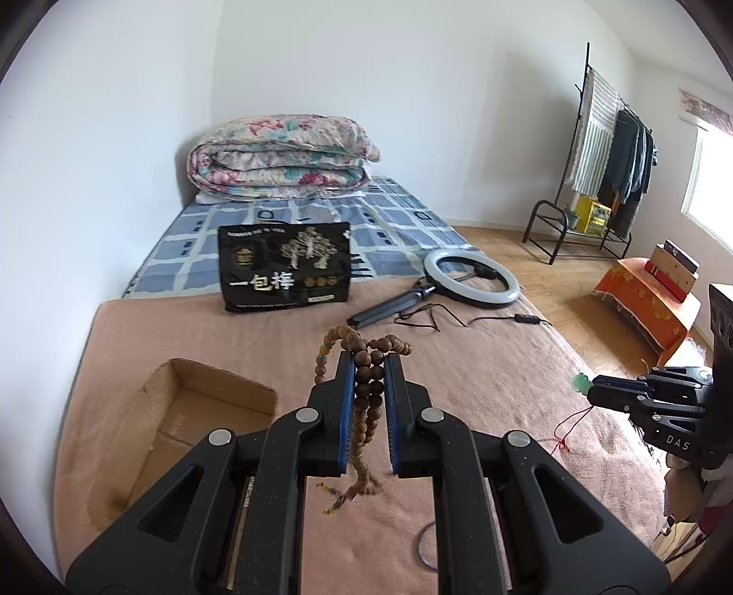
Camera-to-point at [436, 293] range? (in cm)
60.7
What depth does the camera see the folded quilt at [279, 158] at? (in cm)
93.7
Let me know the depth of the box at [151, 430]. (in cm)
24.3
Does the camera see the point at [536, 159] from a shorter distance than the black printed bag at [286, 272]? Yes or no?
no
How far is the point at [341, 71] from where the picture was taken? (in cm)
115.5
